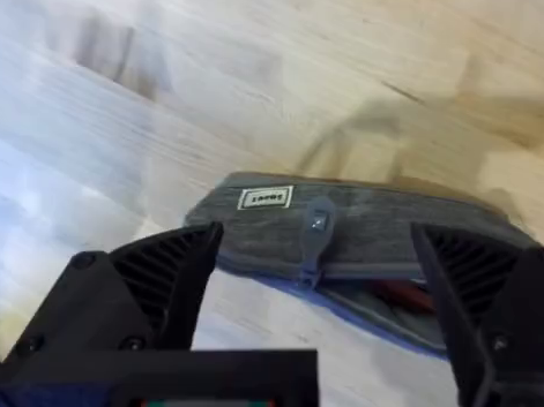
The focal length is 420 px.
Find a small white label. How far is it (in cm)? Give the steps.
Location: (259, 196)
Endpoints: (240, 199), (292, 196)
Apparent size = √((292 - 240)² + (199 - 196)²) = 52 px
True size ≈ 3.7 cm
Depth = focal length · true size / apparent size = 420 · 3.7 / 52 = 29.9 cm
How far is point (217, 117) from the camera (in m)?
0.335
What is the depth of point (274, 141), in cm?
33.0
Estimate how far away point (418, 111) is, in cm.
31.0
